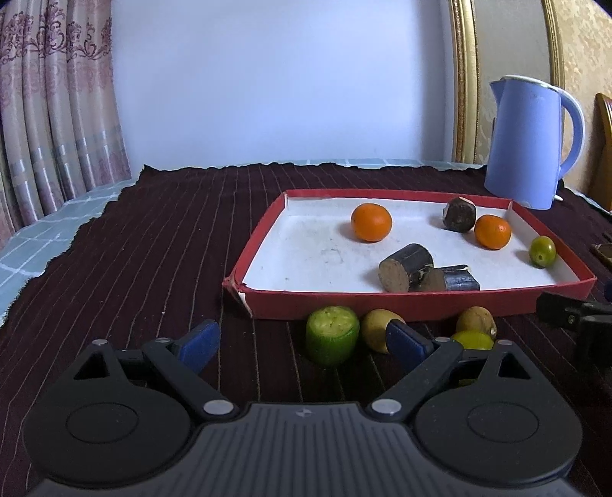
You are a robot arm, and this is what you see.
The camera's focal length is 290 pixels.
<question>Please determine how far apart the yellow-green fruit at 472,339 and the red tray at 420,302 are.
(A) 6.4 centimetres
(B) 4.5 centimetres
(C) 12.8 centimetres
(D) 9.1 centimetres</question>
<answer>(B)</answer>
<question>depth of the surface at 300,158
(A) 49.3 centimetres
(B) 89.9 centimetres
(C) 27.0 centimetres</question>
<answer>(B)</answer>
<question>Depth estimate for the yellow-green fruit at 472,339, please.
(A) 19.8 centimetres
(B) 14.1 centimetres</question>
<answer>(B)</answer>
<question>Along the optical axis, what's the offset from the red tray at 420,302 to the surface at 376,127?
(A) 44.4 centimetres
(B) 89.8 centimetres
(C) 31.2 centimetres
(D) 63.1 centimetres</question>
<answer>(D)</answer>
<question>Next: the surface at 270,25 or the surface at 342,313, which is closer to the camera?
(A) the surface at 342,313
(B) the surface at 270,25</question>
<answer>(A)</answer>
